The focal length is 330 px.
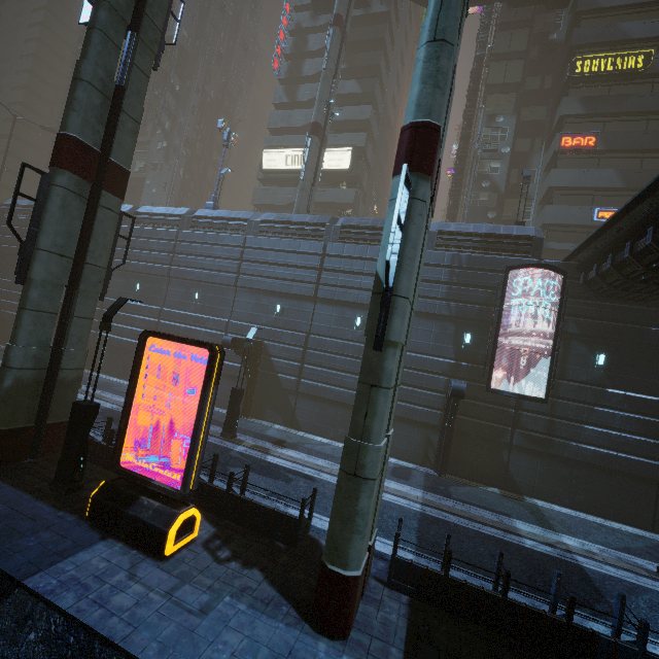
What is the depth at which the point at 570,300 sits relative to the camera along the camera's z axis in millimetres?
16469

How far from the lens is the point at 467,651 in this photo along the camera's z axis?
648cm

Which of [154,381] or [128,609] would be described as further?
[154,381]

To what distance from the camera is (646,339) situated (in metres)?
15.4

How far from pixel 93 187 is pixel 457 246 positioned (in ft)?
56.8

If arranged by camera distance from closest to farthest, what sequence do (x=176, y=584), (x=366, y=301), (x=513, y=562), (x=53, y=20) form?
1. (x=176, y=584)
2. (x=513, y=562)
3. (x=366, y=301)
4. (x=53, y=20)

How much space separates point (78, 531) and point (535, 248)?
850 inches

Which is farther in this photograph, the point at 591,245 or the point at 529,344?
the point at 529,344

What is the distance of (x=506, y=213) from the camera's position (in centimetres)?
2970

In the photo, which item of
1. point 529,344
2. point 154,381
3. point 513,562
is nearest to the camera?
point 513,562

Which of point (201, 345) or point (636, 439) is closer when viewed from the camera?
point (201, 345)

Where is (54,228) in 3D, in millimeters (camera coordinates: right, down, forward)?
(-8346, -3073, 9984)

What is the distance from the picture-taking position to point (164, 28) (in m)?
12.6

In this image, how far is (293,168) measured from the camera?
3566 cm

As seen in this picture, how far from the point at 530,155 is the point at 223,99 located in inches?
1807

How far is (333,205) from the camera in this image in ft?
114

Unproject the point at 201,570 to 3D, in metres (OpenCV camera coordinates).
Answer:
(-2.81, 5.30, 7.23)

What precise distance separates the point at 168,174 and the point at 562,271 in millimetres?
47912

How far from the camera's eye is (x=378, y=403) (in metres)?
6.44

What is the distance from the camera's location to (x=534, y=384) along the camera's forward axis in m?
16.5

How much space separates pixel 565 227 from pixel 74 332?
31.7 m

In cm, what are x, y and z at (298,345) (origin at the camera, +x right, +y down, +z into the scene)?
(-198, 101, 2080)

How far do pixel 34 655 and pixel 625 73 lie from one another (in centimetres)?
4203
